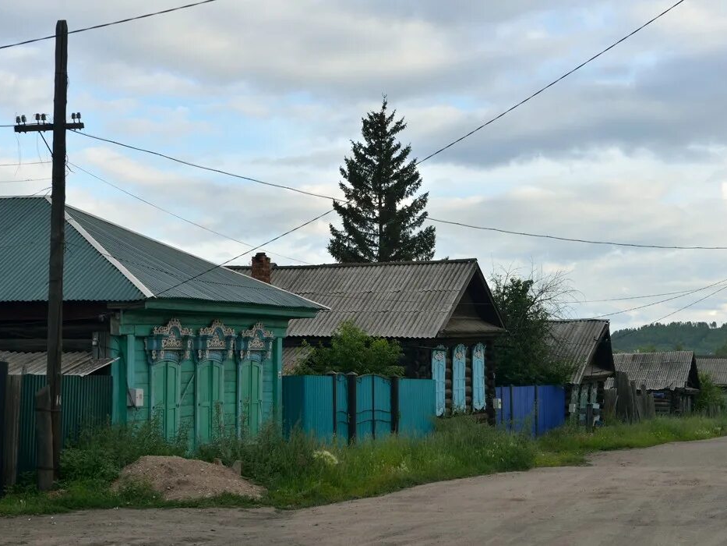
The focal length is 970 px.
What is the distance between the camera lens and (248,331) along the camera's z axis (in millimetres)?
18724

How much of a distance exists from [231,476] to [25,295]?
15.3ft

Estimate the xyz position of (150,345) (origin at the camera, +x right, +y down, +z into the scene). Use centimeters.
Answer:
(-346, 118, 1581)

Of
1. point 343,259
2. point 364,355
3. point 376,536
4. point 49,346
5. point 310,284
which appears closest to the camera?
point 376,536

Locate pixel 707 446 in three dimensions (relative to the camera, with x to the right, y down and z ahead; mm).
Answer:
(9679, 4884, 27164)

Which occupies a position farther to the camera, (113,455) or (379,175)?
(379,175)

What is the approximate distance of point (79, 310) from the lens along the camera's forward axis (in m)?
15.6

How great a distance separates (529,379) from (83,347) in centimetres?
1992

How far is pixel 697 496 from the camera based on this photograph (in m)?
14.0

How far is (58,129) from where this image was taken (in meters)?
13.8

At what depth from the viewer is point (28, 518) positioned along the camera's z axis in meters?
11.5

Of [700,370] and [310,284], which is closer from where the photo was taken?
[310,284]

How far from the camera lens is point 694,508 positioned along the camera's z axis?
1265 cm

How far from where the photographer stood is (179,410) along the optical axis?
54.3 feet

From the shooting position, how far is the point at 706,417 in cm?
4155

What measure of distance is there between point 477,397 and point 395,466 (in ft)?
39.3

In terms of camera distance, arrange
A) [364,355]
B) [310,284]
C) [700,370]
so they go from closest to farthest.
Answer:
[364,355]
[310,284]
[700,370]

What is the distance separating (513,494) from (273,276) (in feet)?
58.5

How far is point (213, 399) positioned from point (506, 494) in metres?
5.89

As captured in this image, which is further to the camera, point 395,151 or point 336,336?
point 395,151

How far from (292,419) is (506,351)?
14.8m

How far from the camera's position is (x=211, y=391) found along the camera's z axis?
17.5 m

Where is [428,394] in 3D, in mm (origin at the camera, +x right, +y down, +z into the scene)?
(1606, 2972, 23759)
